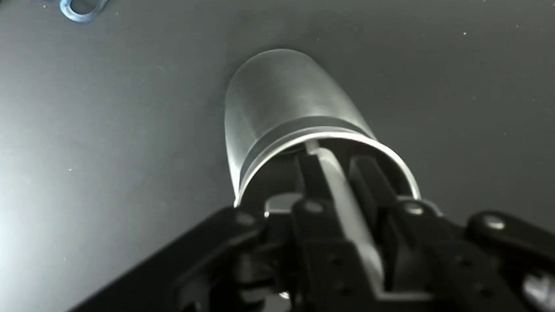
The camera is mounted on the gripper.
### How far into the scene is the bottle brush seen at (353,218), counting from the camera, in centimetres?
14.8

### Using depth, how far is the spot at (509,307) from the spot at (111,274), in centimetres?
45.0

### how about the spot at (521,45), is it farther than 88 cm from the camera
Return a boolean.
False

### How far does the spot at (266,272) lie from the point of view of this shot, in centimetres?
12.3

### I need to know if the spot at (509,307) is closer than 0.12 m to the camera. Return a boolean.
True

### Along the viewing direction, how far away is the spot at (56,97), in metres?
0.414

